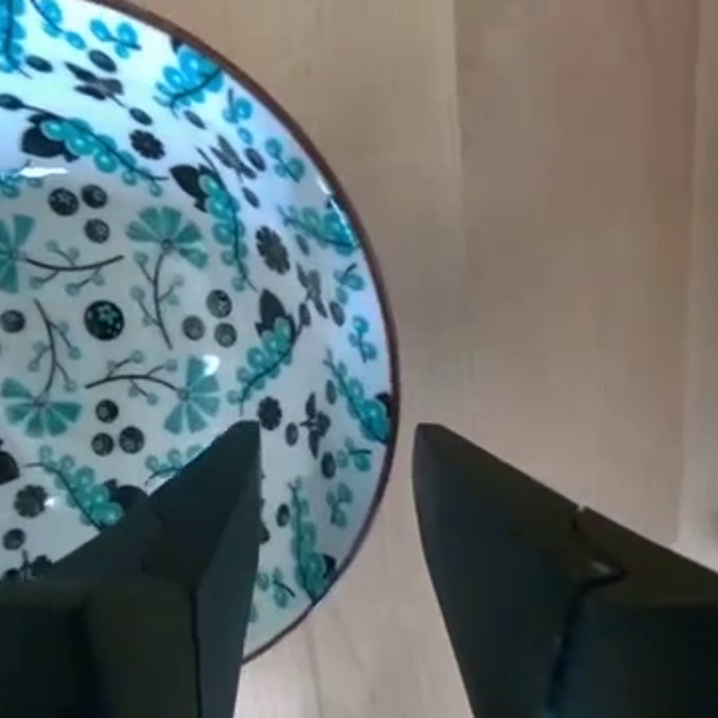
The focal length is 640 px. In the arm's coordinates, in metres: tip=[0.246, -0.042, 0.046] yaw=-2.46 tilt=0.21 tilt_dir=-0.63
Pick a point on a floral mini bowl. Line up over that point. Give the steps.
Floral mini bowl: pixel (10, 268)
Going straight down, the gripper lands at: (327, 389)
Gap right in the image ≈ -0.075 m
Gap up in the image ≈ 0.030 m
Image right, in the arm's axes = (cos(yaw), sin(yaw)) = (cos(-2.46), sin(-2.46)) = (-0.777, -0.630)
Image up, in the arm's axes = (-sin(yaw), cos(yaw)) = (0.630, -0.777)
Move = gap right * image right + gap up * image up = -0.075 * (-0.777, -0.630) + 0.030 * (0.630, -0.777) = (0.077, 0.024) m
New position = tip + move = (0.246, -0.042) + (0.077, 0.024) = (0.323, -0.018) m
Length of the move = sqrt(0.077^2 + 0.024^2) = 0.081 m
Lined up before moving (within 0.02 m)? 0.081 >= 0.02, so no
